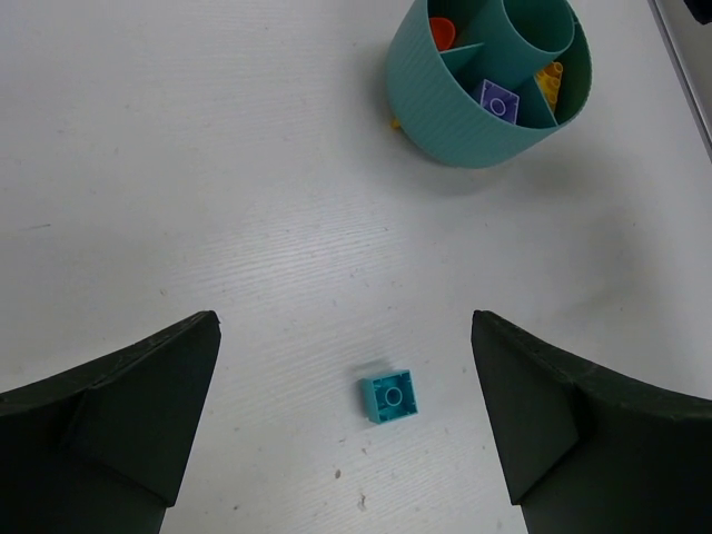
(1) A person stands in front of the camera, facing it. Which of their hands, right or left, is farther from the purple brick at 493,97?
Solution: Right.
(2) Scanning sideways across the image, starting from which edge, right or left, would the purple brick at 493,97 turn up sooner?
Solution: Right.
